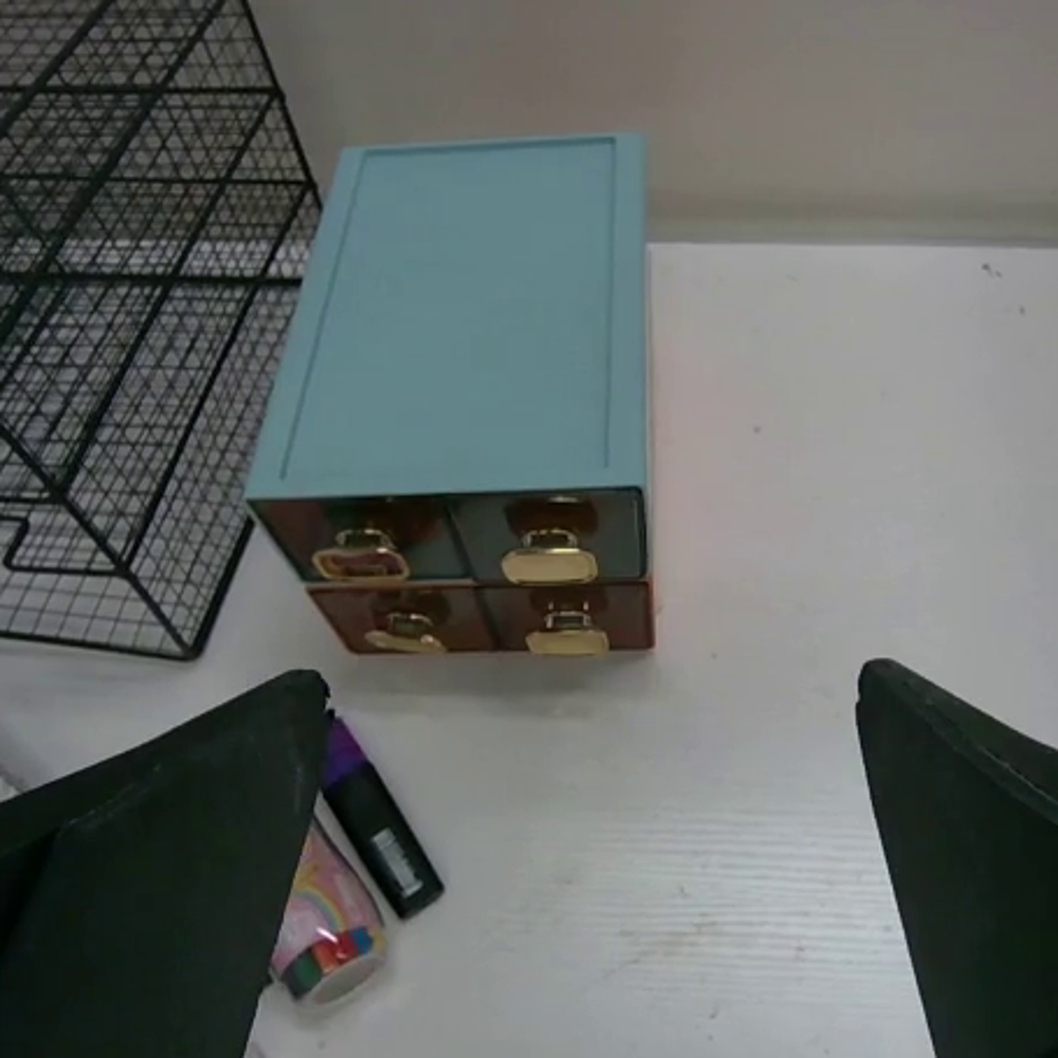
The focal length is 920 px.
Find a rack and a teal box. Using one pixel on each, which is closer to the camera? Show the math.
Rack: at (182, 198), depth ≈ 65.7 cm
Teal box: at (456, 431), depth ≈ 37.7 cm
Depths: 37.7 < 65.7
Answer: teal box
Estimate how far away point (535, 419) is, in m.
0.377
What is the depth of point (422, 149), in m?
0.473
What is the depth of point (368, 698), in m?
0.476
